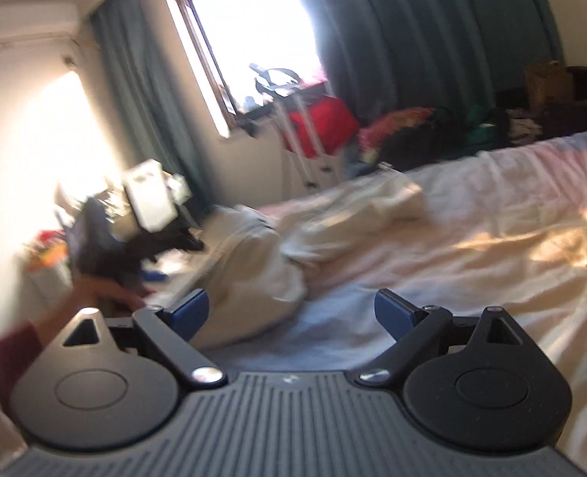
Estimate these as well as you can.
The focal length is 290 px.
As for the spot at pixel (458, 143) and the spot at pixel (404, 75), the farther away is the spot at pixel (404, 75).
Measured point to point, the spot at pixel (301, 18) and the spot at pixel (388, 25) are 1.8 feet apart.
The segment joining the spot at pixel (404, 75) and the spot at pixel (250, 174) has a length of 3.9 feet.
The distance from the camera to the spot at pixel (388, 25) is 3.8 feet.
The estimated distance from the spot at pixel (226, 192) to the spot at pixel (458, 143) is 5.1 feet.
